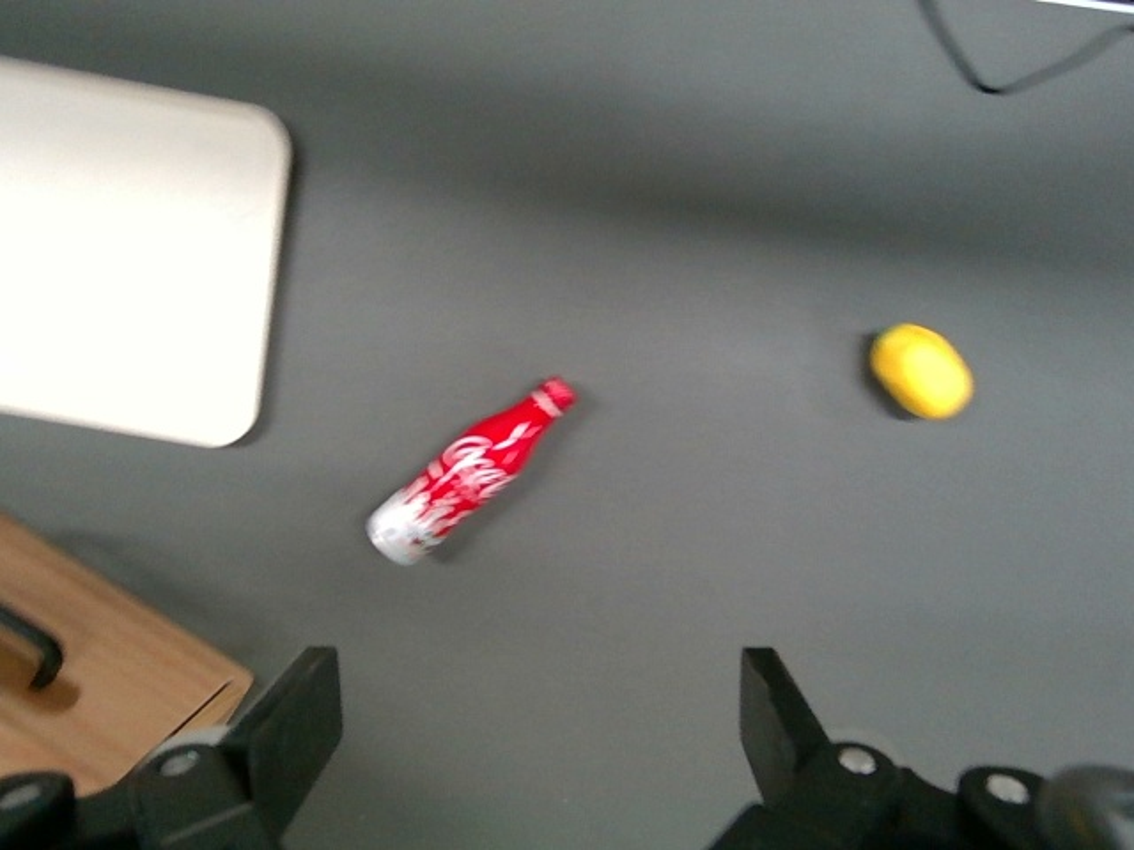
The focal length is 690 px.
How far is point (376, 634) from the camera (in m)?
0.58
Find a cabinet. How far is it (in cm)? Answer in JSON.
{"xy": [108, 664], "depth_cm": 50.7}
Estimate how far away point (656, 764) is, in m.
0.60
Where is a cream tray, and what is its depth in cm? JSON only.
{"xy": [123, 266], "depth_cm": 54.5}
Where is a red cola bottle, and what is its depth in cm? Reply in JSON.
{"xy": [468, 468], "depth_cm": 52.5}
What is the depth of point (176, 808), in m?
0.08
